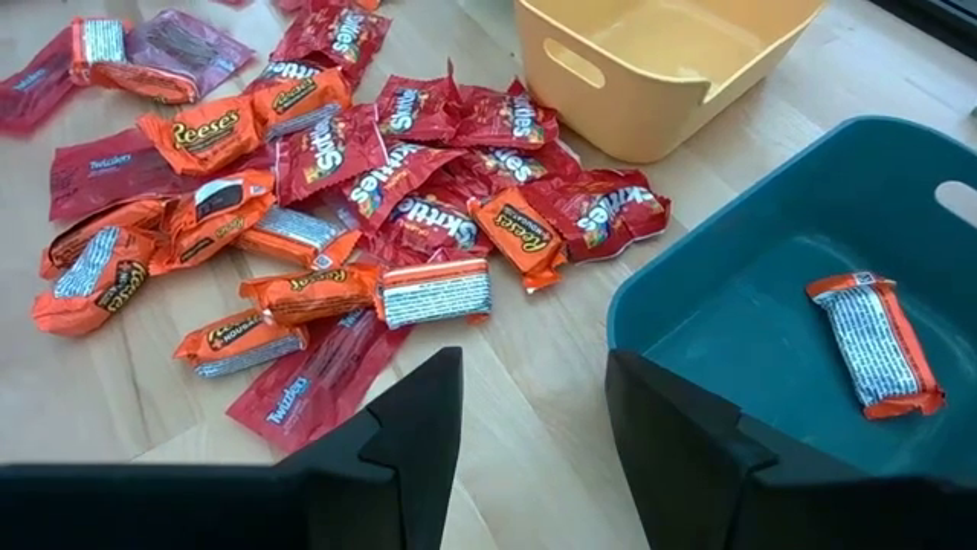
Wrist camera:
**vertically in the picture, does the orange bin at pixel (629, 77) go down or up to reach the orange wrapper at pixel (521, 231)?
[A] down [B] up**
[A] down

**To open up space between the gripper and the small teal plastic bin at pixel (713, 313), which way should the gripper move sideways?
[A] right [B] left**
[B] left

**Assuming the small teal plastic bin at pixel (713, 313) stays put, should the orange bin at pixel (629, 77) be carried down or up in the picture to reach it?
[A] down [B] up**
[A] down

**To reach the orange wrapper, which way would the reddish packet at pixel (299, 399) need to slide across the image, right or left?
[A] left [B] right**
[B] right

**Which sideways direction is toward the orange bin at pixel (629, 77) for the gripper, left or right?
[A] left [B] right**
[B] right

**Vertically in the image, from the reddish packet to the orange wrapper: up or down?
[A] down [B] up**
[B] up

